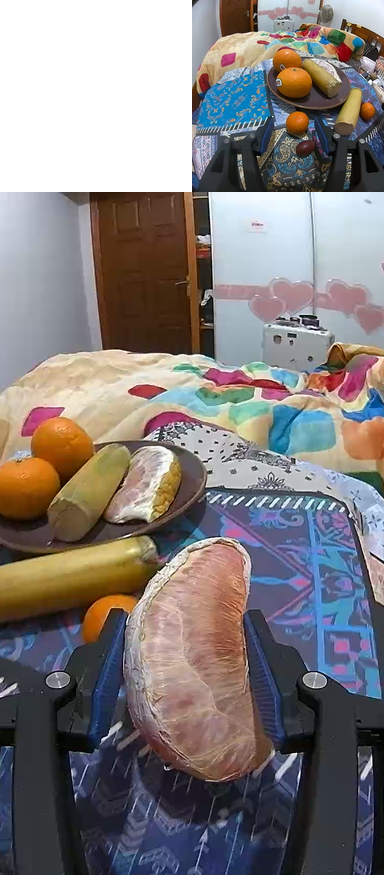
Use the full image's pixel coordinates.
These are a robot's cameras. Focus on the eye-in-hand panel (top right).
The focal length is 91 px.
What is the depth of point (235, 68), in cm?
34.1
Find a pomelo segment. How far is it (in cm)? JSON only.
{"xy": [328, 68], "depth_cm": 21.2}
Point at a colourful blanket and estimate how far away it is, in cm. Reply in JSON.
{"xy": [309, 40], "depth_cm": 54.4}
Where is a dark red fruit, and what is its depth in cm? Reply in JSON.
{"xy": [305, 147], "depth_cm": 10.2}
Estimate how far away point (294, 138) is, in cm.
12.5
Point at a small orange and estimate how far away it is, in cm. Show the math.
Location: (297, 122)
Edge pixels: (286, 120), (308, 126)
Size in pixels = sqrt((308 - 286)**2 + (126 - 120)**2) = 23 px
Physical size ~ 3.2 cm
Depth = focal length * physical size / size in pixels = 91 * 3.2 / 23 = 12.7 cm
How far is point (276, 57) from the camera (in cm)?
17.3
